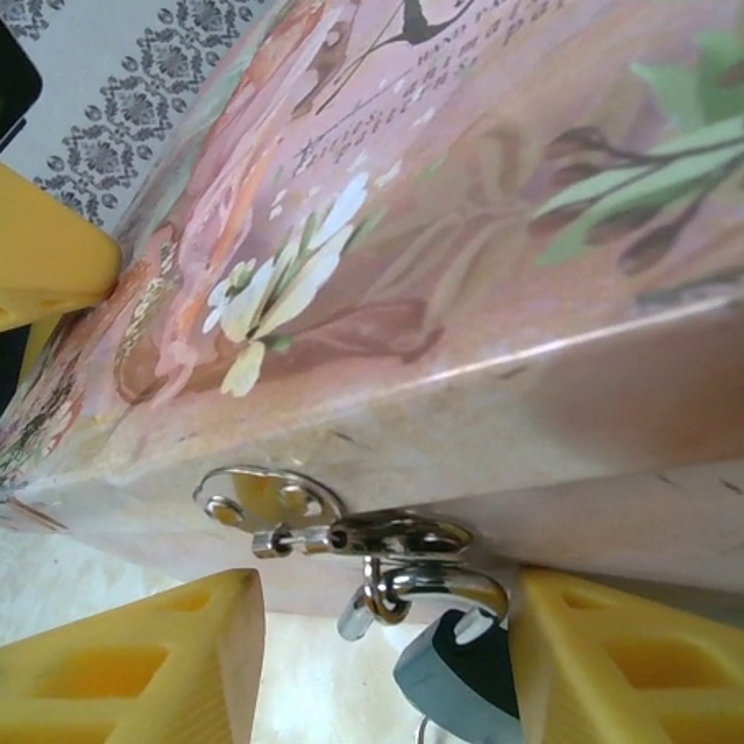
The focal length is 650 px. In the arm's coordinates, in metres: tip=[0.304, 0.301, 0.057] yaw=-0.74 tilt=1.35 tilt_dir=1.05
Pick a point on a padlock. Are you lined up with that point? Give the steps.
Padlock: pixel (457, 682)
Spot straight below the gripper: (387, 600)
Gap right in the picture ≈ -0.002 m
Gap up in the picture ≈ -0.006 m
Picture right, in the arm's axes = (cos(yaw), sin(yaw)) = (cos(-0.74), sin(-0.74)) = (0.738, -0.674)
Picture up, in the arm's axes = (-sin(yaw), cos(yaw)) = (0.674, 0.738)
Move = gap right × picture right + gap up × picture up = -0.002 × (0.738, -0.674) + (-0.006) × (0.674, 0.738) = (-0.006, -0.003) m
Goal = tip + move = (0.304, 0.301) + (-0.006, -0.003) = (0.298, 0.298) m
Length of the move = √((-0.006)² + (-0.003)²) = 0.007 m
Lined up (within 0.02 m)? 0.007 < 0.02, so yes
